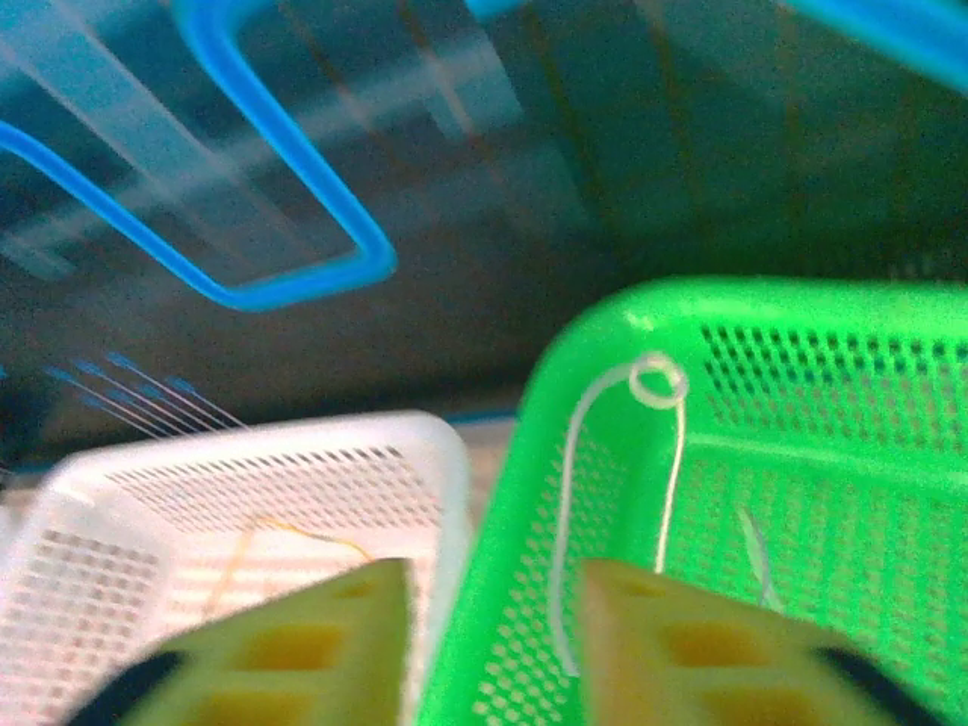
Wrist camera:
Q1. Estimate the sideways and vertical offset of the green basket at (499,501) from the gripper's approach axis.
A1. right 0.4 cm / down 8.8 cm

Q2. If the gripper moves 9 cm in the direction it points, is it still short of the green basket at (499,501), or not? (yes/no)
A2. yes

